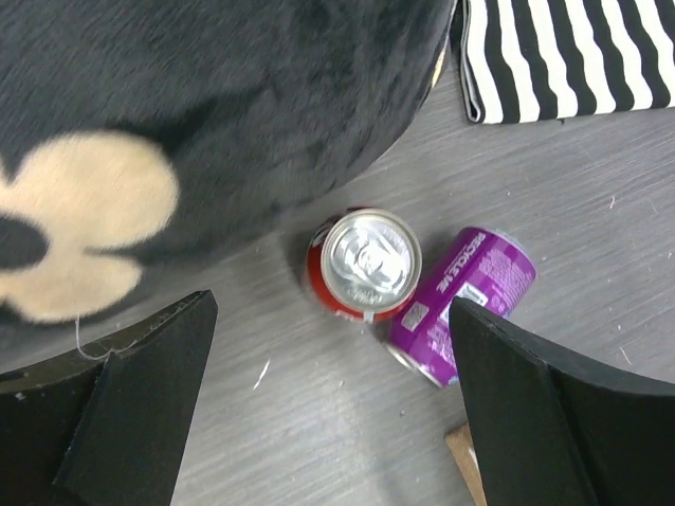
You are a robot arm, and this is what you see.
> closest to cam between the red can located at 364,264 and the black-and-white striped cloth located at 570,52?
the red can
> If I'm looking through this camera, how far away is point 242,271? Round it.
0.32 metres
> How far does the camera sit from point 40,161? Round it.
0.11 metres
